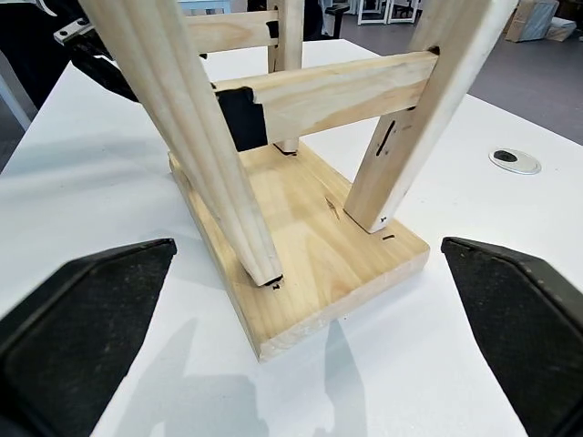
The distance between the lens and the surface at (443, 394) is 6.4 inches.
As for the surface at (263, 318) and the surface at (294, 32), the farther away is the surface at (294, 32).
Comparing how far the surface at (115, 272) and the surface at (189, 304) are from the camera, the nearer is the surface at (115, 272).
From the viewpoint of this photo, the surface at (234, 366) is 6.8 inches away.
The camera sees the surface at (137, 62) at a depth of 3.3 inches.
From the surface at (189, 304) to the surface at (294, 32) it is 9.8 inches.
